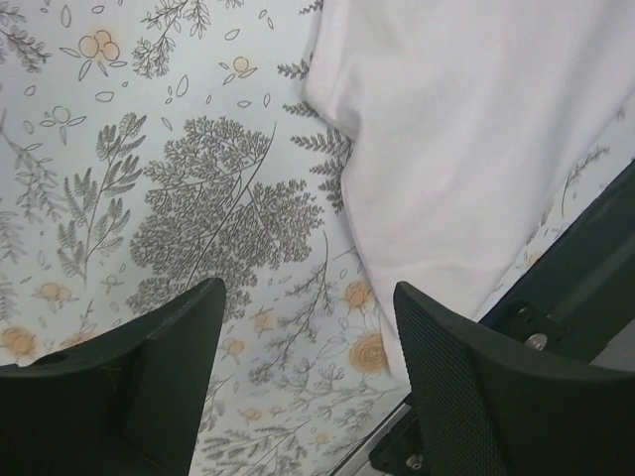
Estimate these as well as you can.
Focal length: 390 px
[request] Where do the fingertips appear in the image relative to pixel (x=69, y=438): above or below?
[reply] Above
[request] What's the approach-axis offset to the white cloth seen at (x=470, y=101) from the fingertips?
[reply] 12.5 centimetres
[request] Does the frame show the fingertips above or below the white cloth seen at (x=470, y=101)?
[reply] Below
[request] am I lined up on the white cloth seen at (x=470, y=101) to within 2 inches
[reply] No
